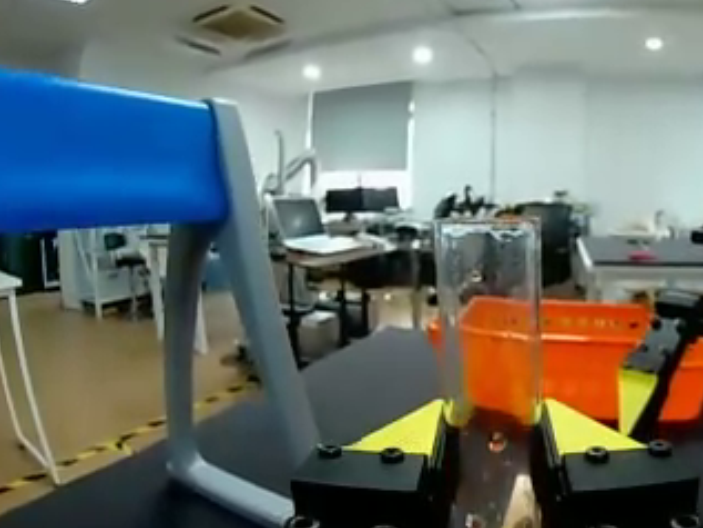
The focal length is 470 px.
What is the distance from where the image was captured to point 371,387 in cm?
53.4

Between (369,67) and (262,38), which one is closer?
(262,38)

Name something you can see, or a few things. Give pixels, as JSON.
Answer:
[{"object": "clear test tube", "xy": [491, 407]}]

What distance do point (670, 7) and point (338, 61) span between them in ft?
11.00

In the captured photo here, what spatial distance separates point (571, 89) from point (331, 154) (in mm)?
3140

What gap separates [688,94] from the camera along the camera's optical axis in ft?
12.71

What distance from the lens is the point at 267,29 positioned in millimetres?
4073

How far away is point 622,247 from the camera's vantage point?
6.310ft

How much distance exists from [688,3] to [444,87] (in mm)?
3090

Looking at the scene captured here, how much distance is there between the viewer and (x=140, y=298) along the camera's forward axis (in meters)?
4.28

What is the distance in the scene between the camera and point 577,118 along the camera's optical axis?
14.768 feet

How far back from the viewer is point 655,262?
1458mm

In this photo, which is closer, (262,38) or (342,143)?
(262,38)

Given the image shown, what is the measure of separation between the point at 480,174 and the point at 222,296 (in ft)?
10.34

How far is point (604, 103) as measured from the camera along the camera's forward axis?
434.5cm

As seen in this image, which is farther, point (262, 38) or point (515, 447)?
point (262, 38)

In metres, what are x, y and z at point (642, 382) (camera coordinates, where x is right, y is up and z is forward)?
(0.120, -0.054, 0.169)

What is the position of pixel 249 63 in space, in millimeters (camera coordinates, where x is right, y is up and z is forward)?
(-1212, 2090, 4717)
